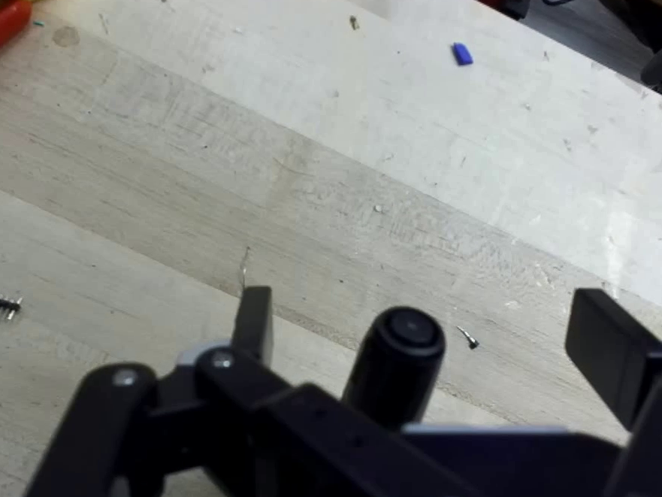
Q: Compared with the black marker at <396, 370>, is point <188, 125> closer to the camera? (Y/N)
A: N
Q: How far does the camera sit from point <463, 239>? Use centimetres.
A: It's about 29.1 centimetres away.
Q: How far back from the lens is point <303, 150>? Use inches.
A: Approximately 11.2 inches.
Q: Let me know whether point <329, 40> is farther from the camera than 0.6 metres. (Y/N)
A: N
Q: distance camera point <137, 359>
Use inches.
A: It's 9.4 inches away.
